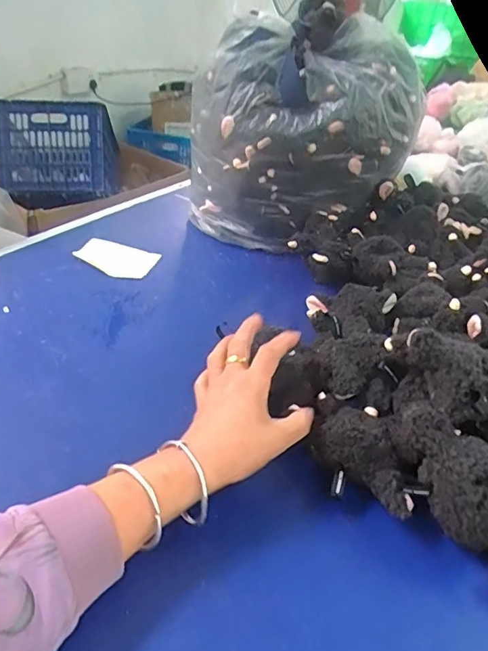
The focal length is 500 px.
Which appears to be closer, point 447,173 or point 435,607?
point 435,607

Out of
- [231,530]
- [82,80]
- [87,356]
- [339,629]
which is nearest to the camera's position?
[339,629]

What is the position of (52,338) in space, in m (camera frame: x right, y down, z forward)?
(-0.228, 0.016, 0.590)

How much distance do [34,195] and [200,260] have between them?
3.004ft

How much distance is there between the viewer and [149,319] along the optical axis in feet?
2.145

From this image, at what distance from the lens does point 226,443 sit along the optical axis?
39.6cm

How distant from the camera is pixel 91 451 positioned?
1.573ft

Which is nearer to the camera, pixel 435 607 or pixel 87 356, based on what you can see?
pixel 435 607

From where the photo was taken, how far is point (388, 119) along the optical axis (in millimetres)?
740

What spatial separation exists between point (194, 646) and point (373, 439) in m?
0.210

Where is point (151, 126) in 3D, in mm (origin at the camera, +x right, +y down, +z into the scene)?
(-432, -926, 2278)

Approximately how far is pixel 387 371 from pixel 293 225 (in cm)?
40.1

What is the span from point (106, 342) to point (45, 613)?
0.336 m

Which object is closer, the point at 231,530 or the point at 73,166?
the point at 231,530

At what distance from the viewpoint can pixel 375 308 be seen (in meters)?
0.605

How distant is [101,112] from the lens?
1555mm

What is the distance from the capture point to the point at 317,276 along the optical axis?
0.753m

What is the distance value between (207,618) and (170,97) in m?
2.117

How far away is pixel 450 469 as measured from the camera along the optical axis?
397 mm

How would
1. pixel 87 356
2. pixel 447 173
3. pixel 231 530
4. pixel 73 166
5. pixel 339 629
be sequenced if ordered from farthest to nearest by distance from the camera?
1. pixel 73 166
2. pixel 447 173
3. pixel 87 356
4. pixel 231 530
5. pixel 339 629

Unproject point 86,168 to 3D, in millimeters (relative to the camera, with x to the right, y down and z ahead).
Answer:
(-514, -515, 1603)

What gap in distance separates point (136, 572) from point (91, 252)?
1.684ft

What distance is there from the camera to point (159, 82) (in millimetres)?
2072
